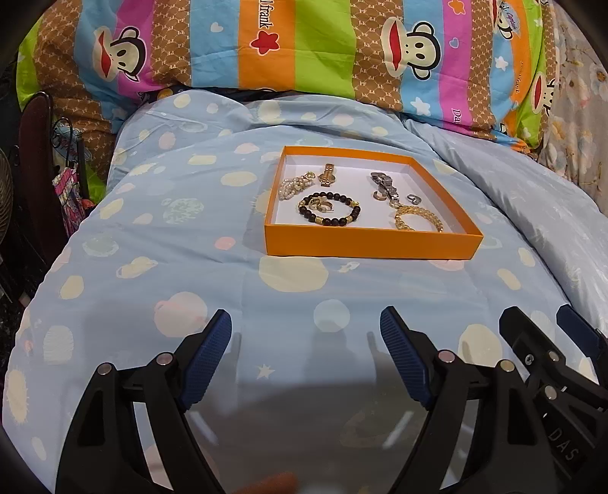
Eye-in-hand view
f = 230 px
- Give the depth of the silver watch at (384, 184) relative to the camera. Reply in plain English.
- The silver watch at (384, 184) lies at roughly 28.8 cm from the camera.
- Give the depth of pixel (262, 185) relative to the camera. Reply in plain English.
- Pixel (262, 185) lies at roughly 28.7 cm from the camera.
- Give the depth of the striped monkey-print pillow at (304, 49) relative to the camera. Reply in plain English.
- The striped monkey-print pillow at (304, 49) lies at roughly 41.0 cm from the camera.
